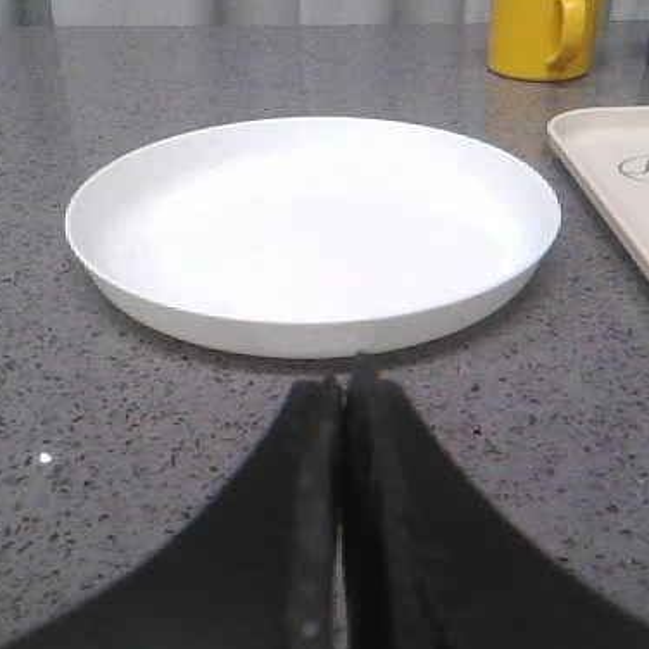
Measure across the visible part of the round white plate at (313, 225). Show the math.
Actual span ≈ 17.3 cm
Opposite edges: (66, 237), (556, 237)
Span in pixels = 556 - 66 = 490 px
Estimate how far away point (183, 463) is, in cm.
22.3
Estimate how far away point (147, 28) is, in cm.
69.5
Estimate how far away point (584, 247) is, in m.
0.34
